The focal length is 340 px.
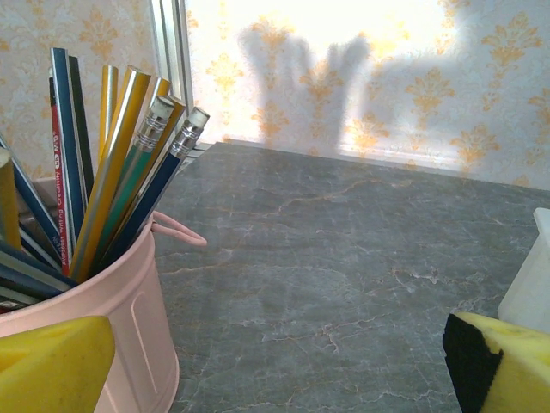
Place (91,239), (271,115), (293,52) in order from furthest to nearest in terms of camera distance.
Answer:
1. (271,115)
2. (293,52)
3. (91,239)

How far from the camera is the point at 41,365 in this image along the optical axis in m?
0.069

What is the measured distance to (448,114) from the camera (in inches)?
17.21

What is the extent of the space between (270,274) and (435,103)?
1.069 ft

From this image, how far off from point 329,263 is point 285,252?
0.040 m

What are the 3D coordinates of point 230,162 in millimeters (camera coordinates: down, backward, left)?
(-62, -464, 55)

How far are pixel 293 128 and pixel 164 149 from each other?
0.399m

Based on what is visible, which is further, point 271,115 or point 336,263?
point 271,115

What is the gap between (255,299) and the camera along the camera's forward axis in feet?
0.839

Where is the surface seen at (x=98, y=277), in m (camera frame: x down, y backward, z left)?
(0.024, -0.116, 0.060)

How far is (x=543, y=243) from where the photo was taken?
0.655 feet

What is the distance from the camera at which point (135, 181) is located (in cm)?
12.5

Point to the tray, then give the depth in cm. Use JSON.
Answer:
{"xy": [528, 288], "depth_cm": 20.7}

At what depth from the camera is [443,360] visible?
0.705ft

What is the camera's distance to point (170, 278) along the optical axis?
0.272 meters

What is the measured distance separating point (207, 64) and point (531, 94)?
1.395 feet

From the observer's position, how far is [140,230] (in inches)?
5.49

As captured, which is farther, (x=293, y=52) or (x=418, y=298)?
(x=293, y=52)
